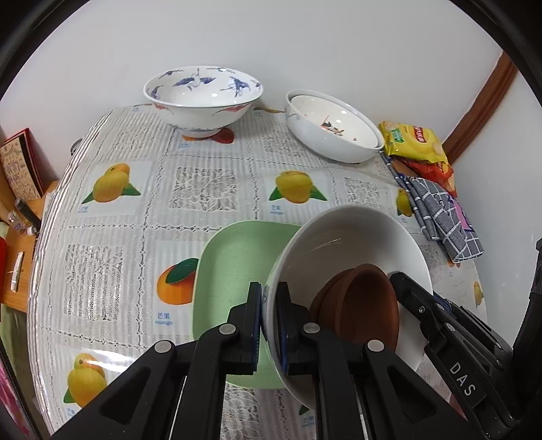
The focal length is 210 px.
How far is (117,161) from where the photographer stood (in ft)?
0.744

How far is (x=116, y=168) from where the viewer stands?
0.222 meters

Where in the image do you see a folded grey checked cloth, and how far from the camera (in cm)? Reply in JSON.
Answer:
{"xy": [440, 216], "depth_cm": 28.9}

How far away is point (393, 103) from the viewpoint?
381 millimetres

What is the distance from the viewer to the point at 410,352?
10.2 cm

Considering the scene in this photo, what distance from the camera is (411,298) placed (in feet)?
0.368

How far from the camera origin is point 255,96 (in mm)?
247

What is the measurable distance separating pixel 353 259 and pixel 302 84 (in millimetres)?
391

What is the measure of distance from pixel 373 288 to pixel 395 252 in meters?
0.034

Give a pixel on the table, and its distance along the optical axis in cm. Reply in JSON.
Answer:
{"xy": [200, 190], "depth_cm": 24.0}

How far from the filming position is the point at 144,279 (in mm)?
175

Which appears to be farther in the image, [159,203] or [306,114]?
[306,114]

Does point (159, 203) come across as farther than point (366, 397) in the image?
Yes

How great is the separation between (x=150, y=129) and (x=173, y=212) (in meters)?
0.183

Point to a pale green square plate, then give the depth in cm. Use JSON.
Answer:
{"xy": [233, 270], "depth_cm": 18.8}

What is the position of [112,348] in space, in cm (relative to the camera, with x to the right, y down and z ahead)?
(-14.4, 10.5, 13.3)

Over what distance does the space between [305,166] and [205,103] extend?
21.5cm

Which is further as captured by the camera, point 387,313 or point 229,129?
point 229,129

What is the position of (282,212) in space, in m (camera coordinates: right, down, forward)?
(0.018, -0.029, 0.254)

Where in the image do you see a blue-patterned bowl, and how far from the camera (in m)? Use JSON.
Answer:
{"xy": [203, 97], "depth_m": 0.304}

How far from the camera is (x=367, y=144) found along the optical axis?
0.343 metres

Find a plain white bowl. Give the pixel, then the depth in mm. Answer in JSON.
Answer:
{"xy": [355, 237], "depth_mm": 134}
